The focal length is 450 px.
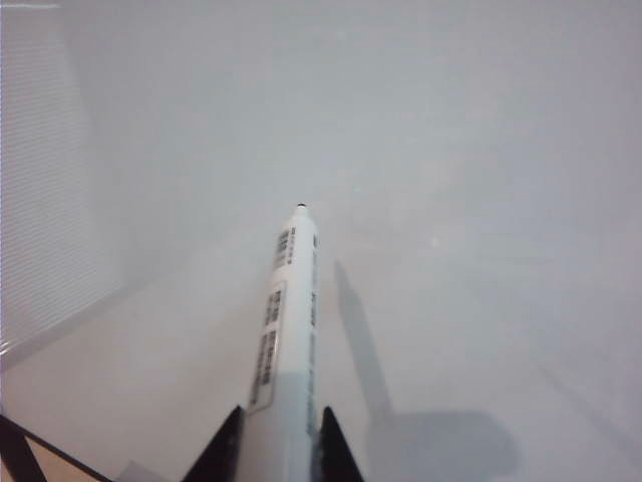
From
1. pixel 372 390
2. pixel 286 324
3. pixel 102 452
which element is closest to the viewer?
pixel 286 324

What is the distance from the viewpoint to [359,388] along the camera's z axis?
0.986 ft

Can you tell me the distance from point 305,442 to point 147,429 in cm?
47.9

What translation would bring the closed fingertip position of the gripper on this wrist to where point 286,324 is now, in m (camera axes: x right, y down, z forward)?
(-0.001, -0.016, 0.016)

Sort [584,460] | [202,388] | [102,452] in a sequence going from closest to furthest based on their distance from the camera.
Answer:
[584,460], [202,388], [102,452]

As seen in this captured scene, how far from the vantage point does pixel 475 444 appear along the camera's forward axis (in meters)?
0.26

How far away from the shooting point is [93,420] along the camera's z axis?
55.6 cm

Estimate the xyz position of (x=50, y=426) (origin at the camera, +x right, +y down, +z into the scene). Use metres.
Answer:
(-0.382, 0.258, 0.633)

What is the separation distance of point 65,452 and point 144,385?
0.29 m

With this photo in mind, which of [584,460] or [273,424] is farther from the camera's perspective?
[584,460]

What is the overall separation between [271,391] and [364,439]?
9.69 inches

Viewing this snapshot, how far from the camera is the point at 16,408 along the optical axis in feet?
2.20

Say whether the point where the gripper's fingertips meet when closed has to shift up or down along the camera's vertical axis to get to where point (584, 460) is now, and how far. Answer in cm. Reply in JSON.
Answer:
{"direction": "down", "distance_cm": 7.5}

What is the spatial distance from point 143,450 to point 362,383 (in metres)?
0.35

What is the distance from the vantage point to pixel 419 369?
0.27 m

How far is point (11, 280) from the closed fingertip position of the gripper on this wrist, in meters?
0.54

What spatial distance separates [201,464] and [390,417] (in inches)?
9.23

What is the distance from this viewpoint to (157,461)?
50.6cm

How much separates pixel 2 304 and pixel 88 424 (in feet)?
0.58

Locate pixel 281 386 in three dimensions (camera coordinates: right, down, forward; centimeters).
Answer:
(-0.9, 3.0, 9.4)

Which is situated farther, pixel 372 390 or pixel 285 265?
pixel 372 390

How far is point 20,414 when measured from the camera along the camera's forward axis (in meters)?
0.67

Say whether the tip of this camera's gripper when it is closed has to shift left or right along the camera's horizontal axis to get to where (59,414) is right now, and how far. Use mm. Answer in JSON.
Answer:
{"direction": "left", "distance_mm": 342}

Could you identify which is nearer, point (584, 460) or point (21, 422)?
point (584, 460)

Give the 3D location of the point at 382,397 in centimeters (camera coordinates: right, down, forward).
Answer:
(3.6, 10.0, 29.1)

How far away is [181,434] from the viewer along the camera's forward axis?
18.03 inches

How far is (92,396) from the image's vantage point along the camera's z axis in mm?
534
